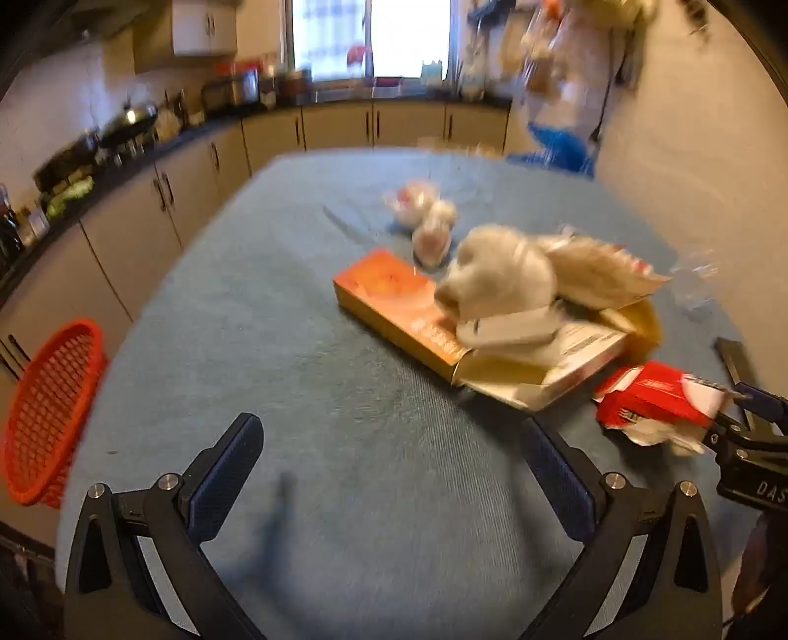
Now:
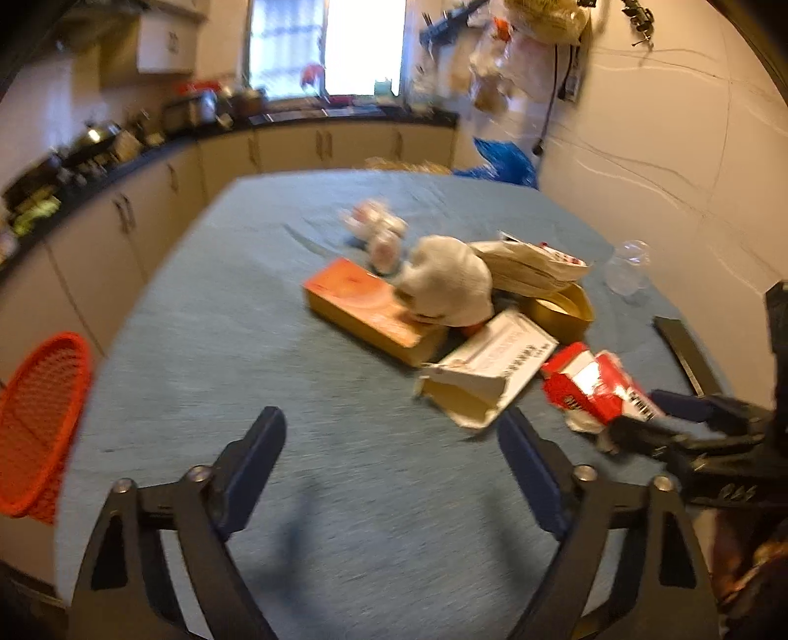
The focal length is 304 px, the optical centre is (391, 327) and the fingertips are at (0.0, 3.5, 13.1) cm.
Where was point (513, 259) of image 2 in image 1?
[583, 262]
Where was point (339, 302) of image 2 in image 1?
[374, 303]
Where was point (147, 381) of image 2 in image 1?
[156, 382]
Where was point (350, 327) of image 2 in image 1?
[386, 332]
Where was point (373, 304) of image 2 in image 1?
[414, 307]
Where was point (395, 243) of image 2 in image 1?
[443, 233]
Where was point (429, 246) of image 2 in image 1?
[479, 242]
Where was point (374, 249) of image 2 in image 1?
[419, 239]
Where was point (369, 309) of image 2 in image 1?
[409, 313]
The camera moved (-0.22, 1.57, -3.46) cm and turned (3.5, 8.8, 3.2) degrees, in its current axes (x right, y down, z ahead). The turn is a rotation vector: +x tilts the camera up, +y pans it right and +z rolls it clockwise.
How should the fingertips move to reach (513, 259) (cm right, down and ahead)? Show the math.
Same point in image 1: (583, 262)
Lens distortion: too large to triangulate
Estimated depth ≈ 21.1 cm
Right of the camera ≈ 9.2 cm
Down from the camera ≈ -5.1 cm
Offset = (right, down, depth) - fingertips = (9.2, -5.1, 21.1) - (0.0, 3.5, 13.1) = (9.2, -8.6, 8.0) cm
Is that point where the fingertips would close? no
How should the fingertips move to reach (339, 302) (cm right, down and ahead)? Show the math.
Same point in image 1: (374, 303)
Lens distortion: small
Corrected for the turn = (374, 303) rotated by (-3.5, -8.8, -3.2) degrees = (326, 324)
Disparity in y = 324 - 302 = 22 px
Pixels from centre = 324 - 327 = -3 px
Depth = (focal length * move down - pixels from centre * move ahead) / disparity = (304 * 1.57 - (-3) * (-3.46)) / 22 = (477.28 - 10.38) / 22 = 466.9 / 22 = 21.2 cm
Right of the camera = (x - centre x) * depth / focal length = (339 - 391) * 21.2 / 304 = -3.6 cm
Down from the camera = (y - centre y) * depth / focal length = (302 - 327) * 21.2 / 304 = -1.7 cm
Offset = (right, down, depth) - fingertips = (-3.6, -1.7, 21.2) - (0.0, 3.5, 13.1) = (-3.6, -5.2, 8.1) cm
Is that point where the fingertips would close? no
